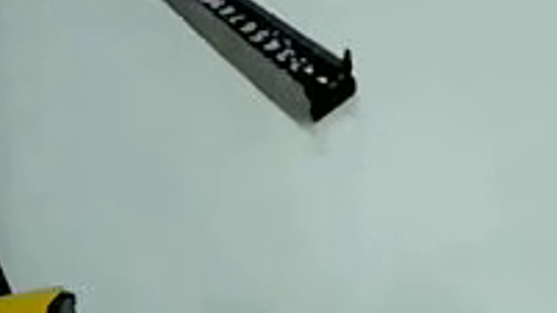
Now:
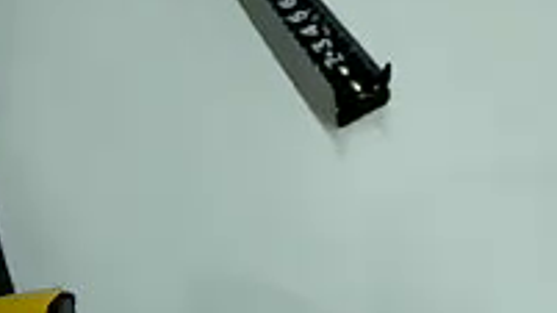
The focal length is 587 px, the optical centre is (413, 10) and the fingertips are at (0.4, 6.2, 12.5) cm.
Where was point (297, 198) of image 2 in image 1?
[280, 198]
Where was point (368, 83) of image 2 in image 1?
[333, 74]
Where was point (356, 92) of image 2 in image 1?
[324, 85]
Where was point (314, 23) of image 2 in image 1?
[275, 38]
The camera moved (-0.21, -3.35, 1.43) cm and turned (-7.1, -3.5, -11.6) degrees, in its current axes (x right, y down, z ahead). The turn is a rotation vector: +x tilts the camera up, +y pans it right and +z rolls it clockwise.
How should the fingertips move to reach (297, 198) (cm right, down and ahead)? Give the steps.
Match in image 1: (280, 198)
Lens distortion: noticeable, but triangulation still works here
Without the rotation = (280, 198) rotated by (7.1, 3.5, 11.6) degrees = (294, 94)
Shift in y = 94 − 198 = -104 px
Pixels from centre = 94 − 10 = 84 px
Depth = (focal length × move down − pixels from centre × move ahead) ÷ shift = (587 × (-3.35) − 84 × 1.43) ÷ (-104) = (-1966.45 − 120.12) ÷ (-104) = -2086.57 ÷ (-104) = 20.1 cm
Right of the camera ≈ -4.2 cm
Down from the camera ≈ 6.8 cm
From the fingertips = (right, down, depth) − fingertips = (-4.2, 6.8, 20.1) − (0.4, 6.2, 12.5) = (-4.6, 0.6, 7.6) cm
Would closing now pinch that exact spot? no
